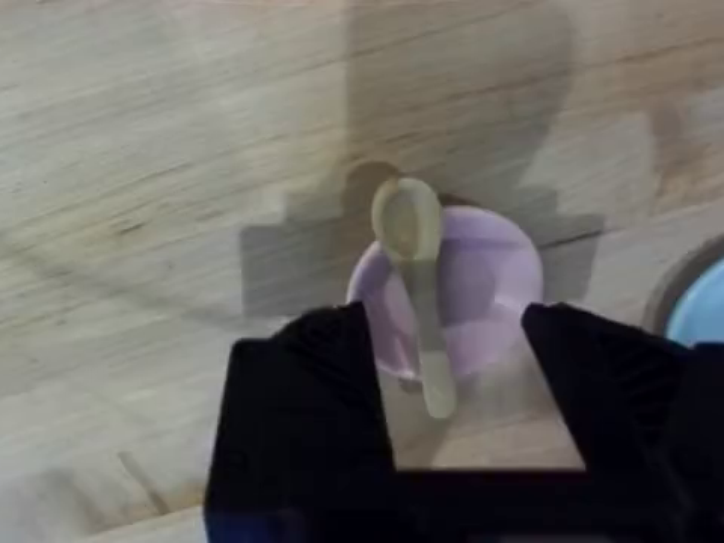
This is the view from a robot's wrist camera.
- sensor-to-point 98,493 distance: 25.2 centimetres
- true distance point 98,493 to point 540,160: 24.6 centimetres
- point 168,421 distance from lens: 24.0 centimetres
- point 243,77 depth (from camera): 18.3 centimetres
- point 255,192 camera depth: 20.1 centimetres
- point 254,103 depth from viewpoint: 18.8 centimetres
